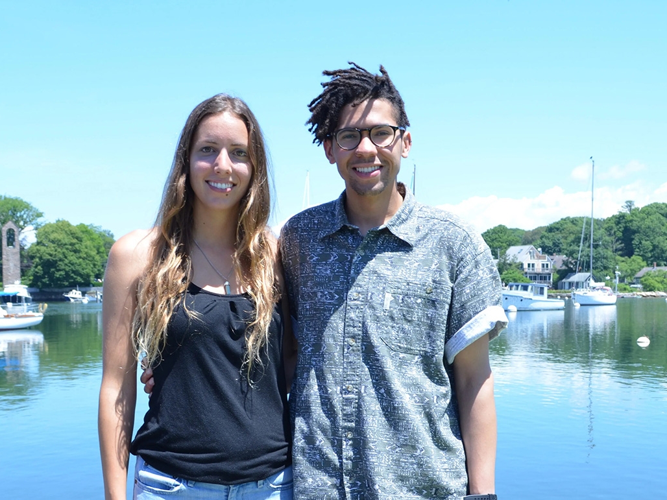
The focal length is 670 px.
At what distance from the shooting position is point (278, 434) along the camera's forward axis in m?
2.58

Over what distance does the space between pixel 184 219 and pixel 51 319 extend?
50.2 m

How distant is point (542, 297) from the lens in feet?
176

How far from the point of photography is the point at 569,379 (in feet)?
66.0

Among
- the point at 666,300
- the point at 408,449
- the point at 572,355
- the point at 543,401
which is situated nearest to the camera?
the point at 408,449

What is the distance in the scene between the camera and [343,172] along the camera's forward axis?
2.68 meters

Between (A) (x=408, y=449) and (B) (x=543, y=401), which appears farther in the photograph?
(B) (x=543, y=401)

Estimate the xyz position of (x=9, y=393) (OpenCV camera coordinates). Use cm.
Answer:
(-920, 409, 1870)

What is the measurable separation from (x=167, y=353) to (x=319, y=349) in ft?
1.95

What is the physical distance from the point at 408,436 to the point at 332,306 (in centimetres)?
56

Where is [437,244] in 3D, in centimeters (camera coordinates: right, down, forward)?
(40, -2, 260)

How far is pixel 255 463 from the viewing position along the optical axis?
2.50 metres

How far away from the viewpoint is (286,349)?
290 centimetres

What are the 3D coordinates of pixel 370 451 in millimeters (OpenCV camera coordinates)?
(133, 731, 2431)

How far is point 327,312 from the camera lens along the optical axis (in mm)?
2586

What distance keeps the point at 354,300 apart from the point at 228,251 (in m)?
0.65

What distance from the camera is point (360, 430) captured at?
2.45 meters

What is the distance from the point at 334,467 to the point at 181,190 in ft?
4.17

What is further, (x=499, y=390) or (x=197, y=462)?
(x=499, y=390)

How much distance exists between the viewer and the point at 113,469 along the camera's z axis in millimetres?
2573

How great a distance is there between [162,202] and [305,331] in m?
0.84

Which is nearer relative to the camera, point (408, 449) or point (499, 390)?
point (408, 449)

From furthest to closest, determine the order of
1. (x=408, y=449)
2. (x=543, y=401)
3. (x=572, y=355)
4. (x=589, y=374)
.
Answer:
(x=572, y=355)
(x=589, y=374)
(x=543, y=401)
(x=408, y=449)
